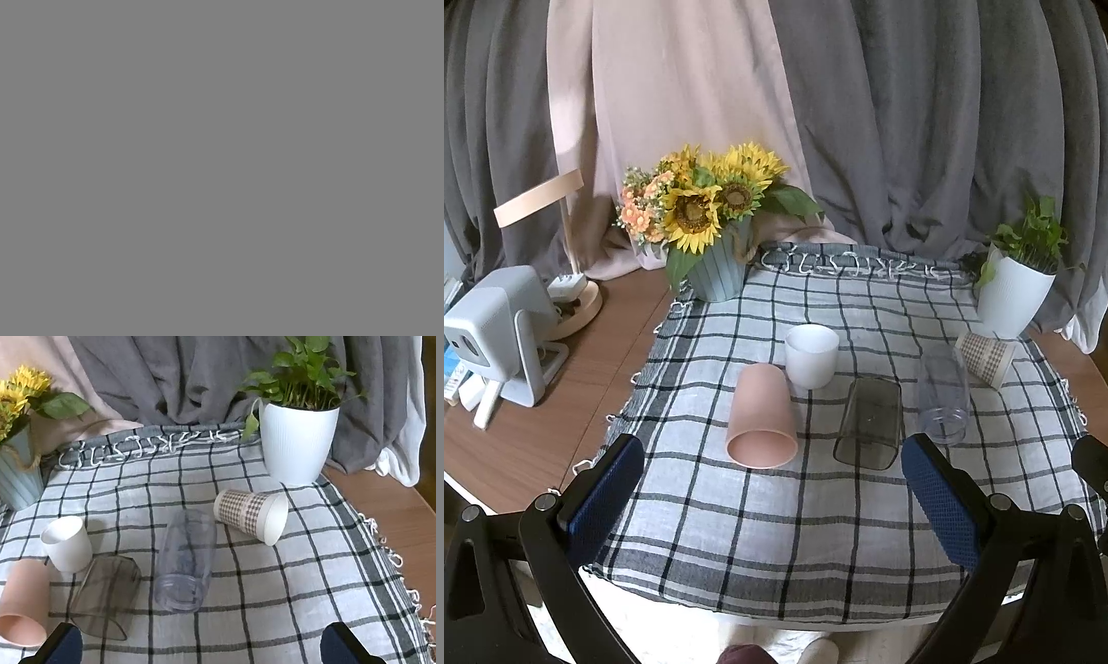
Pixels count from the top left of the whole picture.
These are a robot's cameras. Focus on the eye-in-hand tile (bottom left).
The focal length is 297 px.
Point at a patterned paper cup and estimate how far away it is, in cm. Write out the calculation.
Pixel: (251, 508)
Edges: (248, 536), (251, 493)
Size in the image = sqrt((251 - 248)^2 + (536 - 493)^2) = 43 px
Real size: about 6.1 cm
Distance = focal length * real size / size in the image = 297 * 6.1 / 43 = 42.1 cm
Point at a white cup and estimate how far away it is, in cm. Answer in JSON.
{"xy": [67, 543], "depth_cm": 37.5}
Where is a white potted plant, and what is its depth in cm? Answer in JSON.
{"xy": [299, 440], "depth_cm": 44.7}
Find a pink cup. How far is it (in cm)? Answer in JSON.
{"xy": [23, 599], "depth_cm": 31.6}
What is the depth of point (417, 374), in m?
0.379
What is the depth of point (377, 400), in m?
0.417
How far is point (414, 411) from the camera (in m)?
0.433
